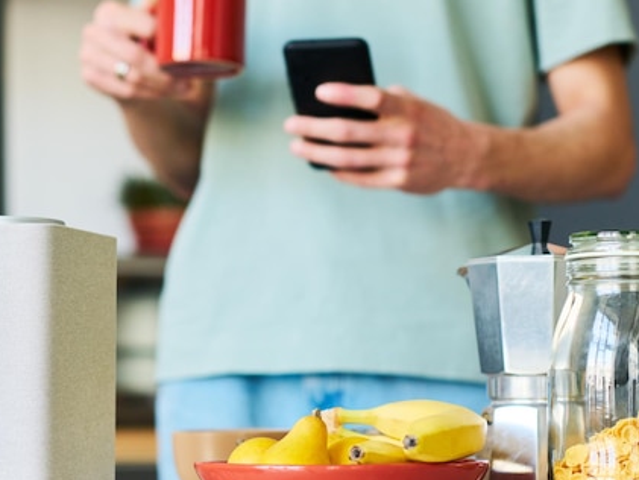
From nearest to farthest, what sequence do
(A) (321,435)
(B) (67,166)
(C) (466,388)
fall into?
(A) (321,435), (C) (466,388), (B) (67,166)

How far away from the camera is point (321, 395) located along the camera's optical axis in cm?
152

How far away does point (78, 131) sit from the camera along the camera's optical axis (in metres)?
3.35

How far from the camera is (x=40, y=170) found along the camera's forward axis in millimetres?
3321

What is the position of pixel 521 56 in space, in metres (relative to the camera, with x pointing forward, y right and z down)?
(1.64, 0.22, -0.20)

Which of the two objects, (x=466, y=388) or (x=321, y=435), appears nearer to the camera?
(x=321, y=435)

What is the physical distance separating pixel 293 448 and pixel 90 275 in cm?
17

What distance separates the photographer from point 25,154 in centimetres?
332

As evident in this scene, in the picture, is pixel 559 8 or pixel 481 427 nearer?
pixel 481 427

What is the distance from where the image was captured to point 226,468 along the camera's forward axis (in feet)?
2.94

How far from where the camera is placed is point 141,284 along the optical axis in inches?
126

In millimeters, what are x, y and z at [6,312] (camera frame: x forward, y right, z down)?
(889, -188, 43)

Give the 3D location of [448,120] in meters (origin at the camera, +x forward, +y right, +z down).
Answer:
(1.49, 0.13, -0.12)

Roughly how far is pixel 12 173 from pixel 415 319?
6.38ft

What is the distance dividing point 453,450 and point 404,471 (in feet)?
0.21

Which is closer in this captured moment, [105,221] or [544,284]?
[544,284]

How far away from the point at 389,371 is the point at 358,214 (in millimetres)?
179

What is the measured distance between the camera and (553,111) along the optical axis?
9.64 ft

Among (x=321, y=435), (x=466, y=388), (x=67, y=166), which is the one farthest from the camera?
(x=67, y=166)

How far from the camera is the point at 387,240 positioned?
1.58 metres

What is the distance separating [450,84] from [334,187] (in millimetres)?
168

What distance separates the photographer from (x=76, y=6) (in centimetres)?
338

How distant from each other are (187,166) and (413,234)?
38 cm
